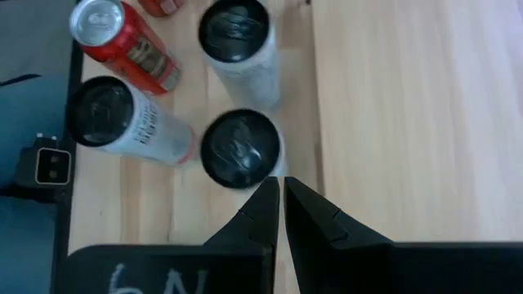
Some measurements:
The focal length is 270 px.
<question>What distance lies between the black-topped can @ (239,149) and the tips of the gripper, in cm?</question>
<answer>7.1 cm.</answer>
